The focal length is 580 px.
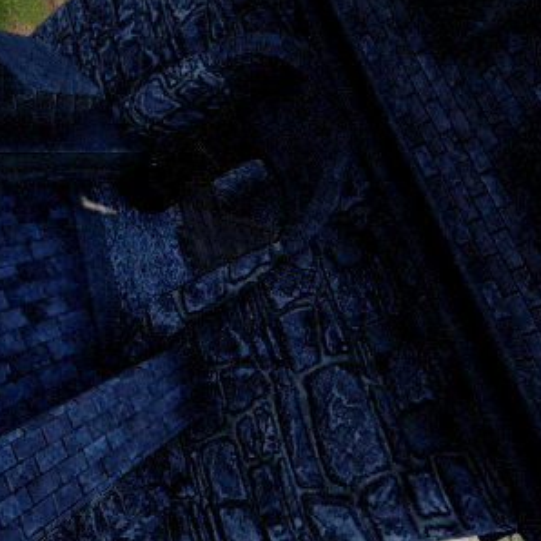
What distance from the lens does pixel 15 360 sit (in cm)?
696

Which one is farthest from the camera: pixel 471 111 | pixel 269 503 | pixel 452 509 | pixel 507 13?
pixel 269 503

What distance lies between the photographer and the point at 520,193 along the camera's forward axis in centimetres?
568

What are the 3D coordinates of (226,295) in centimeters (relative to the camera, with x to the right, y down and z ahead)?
(-62, 28, 765)

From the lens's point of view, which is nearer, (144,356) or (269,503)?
(269,503)

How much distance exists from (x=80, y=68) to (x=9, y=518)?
7378 millimetres

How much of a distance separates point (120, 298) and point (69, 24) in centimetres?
525

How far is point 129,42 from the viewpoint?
357 inches

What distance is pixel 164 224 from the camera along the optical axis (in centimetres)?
1069

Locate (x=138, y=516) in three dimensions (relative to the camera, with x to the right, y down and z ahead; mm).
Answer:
(-1809, 3212, 8034)

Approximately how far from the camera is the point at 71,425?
6.09 m

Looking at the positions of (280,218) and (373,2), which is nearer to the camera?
(373,2)

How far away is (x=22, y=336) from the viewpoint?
7146mm

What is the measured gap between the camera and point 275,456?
24.0 ft

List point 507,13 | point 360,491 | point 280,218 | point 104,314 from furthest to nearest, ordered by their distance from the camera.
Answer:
point 280,218, point 104,314, point 360,491, point 507,13

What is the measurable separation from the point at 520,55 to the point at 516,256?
6.32 feet

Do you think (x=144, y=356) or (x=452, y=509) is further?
(x=144, y=356)

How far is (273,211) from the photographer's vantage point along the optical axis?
16.8 m

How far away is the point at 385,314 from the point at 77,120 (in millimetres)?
5005

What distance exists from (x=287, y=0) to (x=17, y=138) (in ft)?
13.3

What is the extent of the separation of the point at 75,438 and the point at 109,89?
5753 mm

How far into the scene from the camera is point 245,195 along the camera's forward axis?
56.2ft

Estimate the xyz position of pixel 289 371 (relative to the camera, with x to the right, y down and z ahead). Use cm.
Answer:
(17, 116, 729)
